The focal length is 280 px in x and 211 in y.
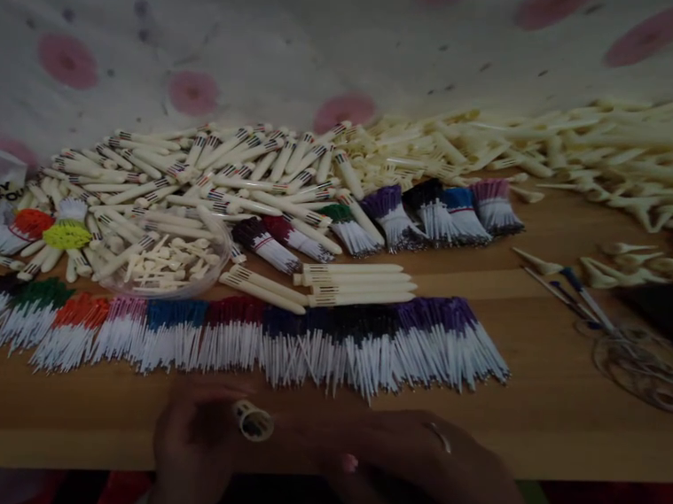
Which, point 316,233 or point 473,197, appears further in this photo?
point 473,197

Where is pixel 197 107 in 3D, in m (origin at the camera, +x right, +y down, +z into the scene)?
(-0.209, -0.307, 0.410)

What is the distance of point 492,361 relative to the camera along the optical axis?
0.346 metres

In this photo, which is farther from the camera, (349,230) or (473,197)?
(473,197)

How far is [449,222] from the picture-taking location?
1.406ft

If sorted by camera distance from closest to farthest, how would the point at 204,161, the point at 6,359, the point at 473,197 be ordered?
the point at 6,359, the point at 204,161, the point at 473,197

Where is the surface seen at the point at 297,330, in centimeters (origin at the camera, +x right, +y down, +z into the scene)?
(-4.2, 11.8, 32.2)

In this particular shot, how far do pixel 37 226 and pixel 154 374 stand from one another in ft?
1.120

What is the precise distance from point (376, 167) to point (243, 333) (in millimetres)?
387

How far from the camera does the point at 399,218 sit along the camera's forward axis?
0.423m

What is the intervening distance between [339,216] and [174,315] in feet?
0.915

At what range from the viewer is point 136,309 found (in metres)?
0.292

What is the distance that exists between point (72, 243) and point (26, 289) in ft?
0.372

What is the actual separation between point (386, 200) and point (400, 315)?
0.637 feet

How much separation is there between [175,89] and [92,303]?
1.426ft

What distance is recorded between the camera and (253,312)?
12.71 inches

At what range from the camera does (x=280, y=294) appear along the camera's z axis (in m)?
0.335

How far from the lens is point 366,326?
33.4 cm

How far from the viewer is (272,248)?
36.0cm

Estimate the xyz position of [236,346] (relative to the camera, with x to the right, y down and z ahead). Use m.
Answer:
(-0.104, 0.141, 0.292)

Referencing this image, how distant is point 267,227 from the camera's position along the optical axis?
0.386 metres

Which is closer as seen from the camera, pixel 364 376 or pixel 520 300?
pixel 364 376

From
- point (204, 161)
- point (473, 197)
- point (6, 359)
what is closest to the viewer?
point (6, 359)
